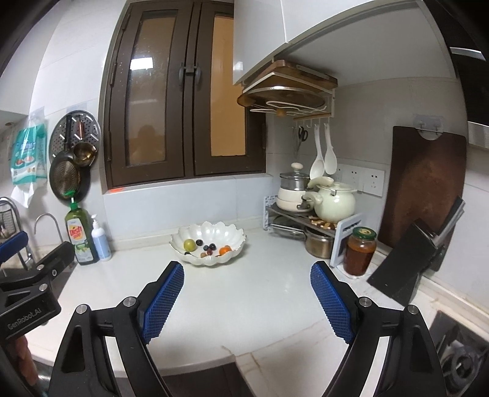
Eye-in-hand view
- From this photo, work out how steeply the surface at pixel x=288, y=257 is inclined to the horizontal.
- around 0°
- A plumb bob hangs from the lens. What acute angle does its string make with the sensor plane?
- around 14°
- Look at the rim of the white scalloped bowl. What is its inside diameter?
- around 26.4 centimetres
